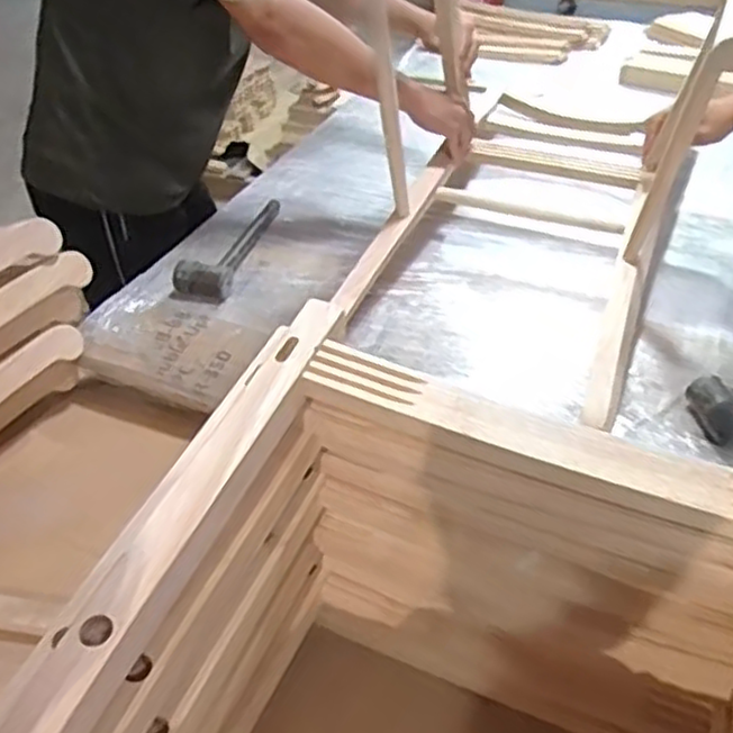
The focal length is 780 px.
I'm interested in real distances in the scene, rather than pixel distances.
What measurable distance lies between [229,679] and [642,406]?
0.610m

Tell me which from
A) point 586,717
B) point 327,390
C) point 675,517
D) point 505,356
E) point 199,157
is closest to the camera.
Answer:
point 675,517

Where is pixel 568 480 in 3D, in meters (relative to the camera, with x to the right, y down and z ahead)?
(0.143, 0.081, 0.549)

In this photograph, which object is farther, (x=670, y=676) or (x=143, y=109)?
(x=143, y=109)

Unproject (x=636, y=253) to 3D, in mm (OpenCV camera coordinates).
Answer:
(369, -154, 1059)

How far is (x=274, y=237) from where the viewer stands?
1.289 meters

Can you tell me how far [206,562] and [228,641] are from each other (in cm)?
9.6

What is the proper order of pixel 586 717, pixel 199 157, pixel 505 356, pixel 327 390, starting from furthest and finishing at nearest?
pixel 199 157 → pixel 505 356 → pixel 586 717 → pixel 327 390

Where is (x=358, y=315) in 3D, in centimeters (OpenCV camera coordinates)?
(-1.2, -7.3, 111.1)

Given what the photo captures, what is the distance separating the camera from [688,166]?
152.0 centimetres

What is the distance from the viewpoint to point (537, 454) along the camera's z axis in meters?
0.541

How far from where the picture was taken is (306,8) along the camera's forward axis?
40.56 inches

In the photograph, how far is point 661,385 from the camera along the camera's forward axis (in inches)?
39.23

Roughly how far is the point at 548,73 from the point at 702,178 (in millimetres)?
708

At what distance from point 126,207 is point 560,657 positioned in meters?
1.055

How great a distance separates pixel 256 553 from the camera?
58.7 centimetres

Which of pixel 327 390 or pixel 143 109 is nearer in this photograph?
pixel 327 390

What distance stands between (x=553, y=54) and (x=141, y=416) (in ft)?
4.920

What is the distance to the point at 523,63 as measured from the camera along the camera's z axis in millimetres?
2027

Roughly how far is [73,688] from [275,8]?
2.899ft

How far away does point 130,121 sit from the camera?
129.2 cm

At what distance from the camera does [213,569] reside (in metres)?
0.524

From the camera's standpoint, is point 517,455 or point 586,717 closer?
point 517,455
